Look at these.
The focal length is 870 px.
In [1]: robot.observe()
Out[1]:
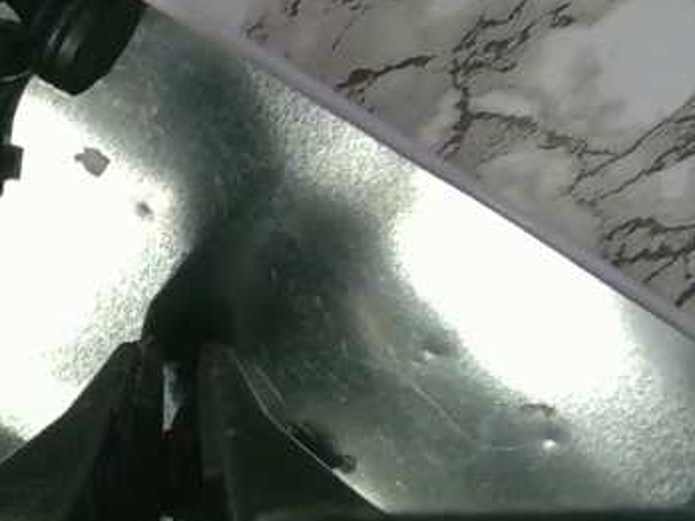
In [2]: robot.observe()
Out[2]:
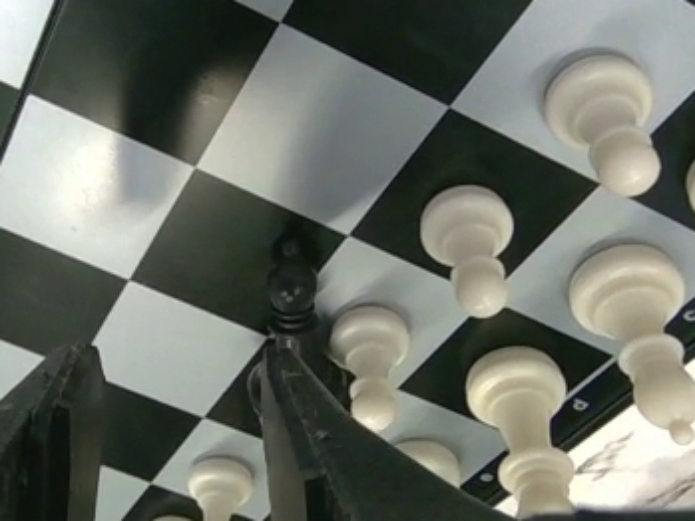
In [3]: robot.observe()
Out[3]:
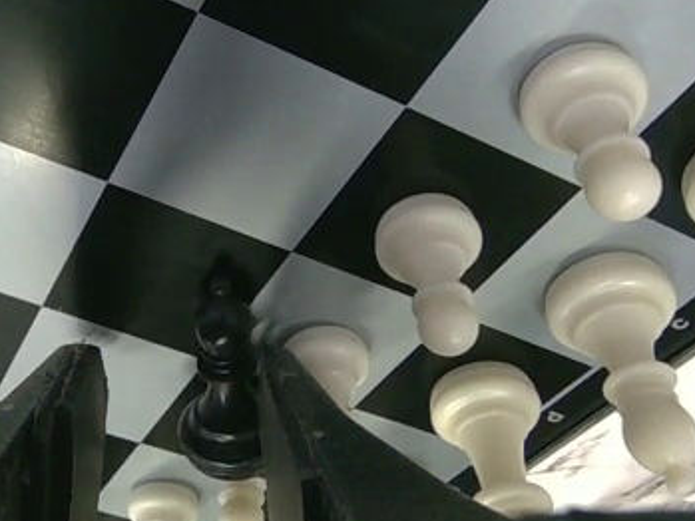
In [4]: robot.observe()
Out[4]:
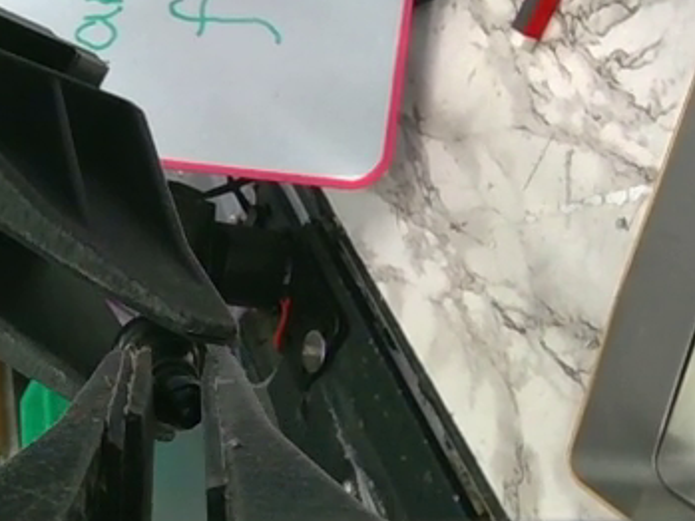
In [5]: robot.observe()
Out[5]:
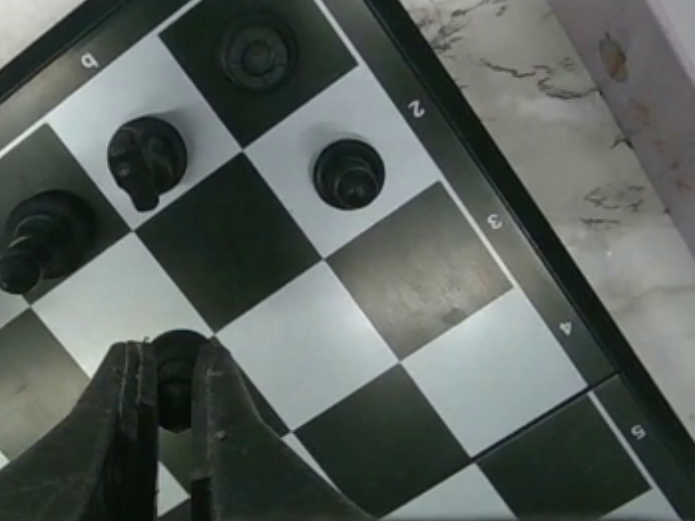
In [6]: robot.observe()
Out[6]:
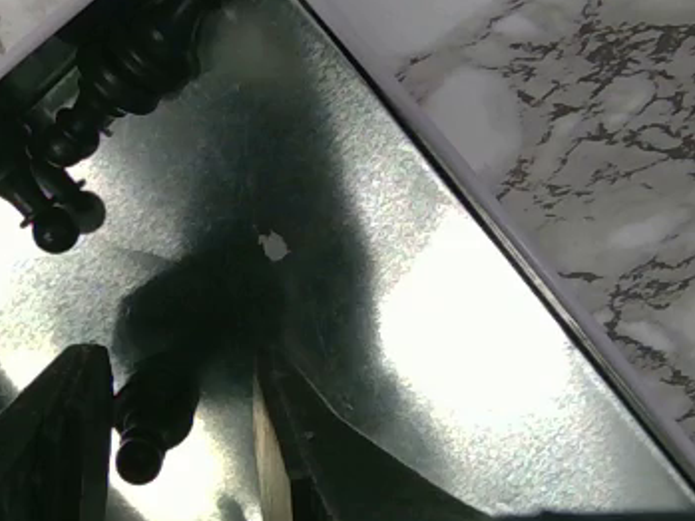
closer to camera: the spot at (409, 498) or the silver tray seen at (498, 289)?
the spot at (409, 498)
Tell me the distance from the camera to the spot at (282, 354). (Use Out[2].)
13.7 cm
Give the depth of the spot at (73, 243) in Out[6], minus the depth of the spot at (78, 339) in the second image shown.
-3.5 cm
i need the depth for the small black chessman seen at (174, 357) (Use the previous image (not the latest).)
13.6 cm
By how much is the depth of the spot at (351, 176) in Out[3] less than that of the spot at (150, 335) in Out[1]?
2.4 cm
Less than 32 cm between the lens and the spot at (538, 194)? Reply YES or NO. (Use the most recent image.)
YES
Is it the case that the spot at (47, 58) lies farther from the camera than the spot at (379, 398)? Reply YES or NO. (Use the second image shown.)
NO
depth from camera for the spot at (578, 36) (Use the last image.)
15.4 cm
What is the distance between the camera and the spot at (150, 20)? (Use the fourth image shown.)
56.0 cm
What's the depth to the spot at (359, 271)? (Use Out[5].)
20.4 cm
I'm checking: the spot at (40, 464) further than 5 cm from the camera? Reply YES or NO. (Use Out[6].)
YES
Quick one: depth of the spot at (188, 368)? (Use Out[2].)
18.8 cm
